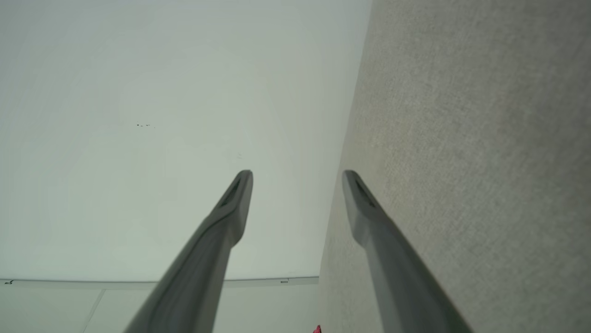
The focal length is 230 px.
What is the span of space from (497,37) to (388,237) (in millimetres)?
145

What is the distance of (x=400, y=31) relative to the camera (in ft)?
0.76

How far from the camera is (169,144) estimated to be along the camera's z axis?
2.131ft

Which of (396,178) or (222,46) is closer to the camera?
(396,178)

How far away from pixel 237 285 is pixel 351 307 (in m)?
0.81

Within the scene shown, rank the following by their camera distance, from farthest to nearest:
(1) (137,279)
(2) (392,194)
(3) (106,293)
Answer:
(1) (137,279), (3) (106,293), (2) (392,194)

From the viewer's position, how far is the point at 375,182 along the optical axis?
281 mm

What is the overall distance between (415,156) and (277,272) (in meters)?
0.99

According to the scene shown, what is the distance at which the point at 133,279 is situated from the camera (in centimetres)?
101.2

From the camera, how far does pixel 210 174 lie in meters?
0.71

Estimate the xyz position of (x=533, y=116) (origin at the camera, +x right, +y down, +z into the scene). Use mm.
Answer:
(123, -25, 109)

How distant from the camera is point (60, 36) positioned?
18.93 inches

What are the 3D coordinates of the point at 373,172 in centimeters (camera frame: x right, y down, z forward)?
(10.1, 1.0, 28.7)

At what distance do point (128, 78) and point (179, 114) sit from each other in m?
0.14

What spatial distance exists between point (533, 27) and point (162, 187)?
84.6 centimetres

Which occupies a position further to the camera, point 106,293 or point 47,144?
point 106,293

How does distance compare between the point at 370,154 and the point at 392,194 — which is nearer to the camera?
the point at 392,194

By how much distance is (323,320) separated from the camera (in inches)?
23.43

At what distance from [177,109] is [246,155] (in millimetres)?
219

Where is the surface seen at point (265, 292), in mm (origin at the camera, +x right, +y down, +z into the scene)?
(-129, 569, 1001)

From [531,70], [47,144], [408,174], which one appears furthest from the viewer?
[47,144]

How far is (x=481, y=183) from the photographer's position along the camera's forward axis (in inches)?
5.49

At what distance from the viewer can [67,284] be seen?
0.93m
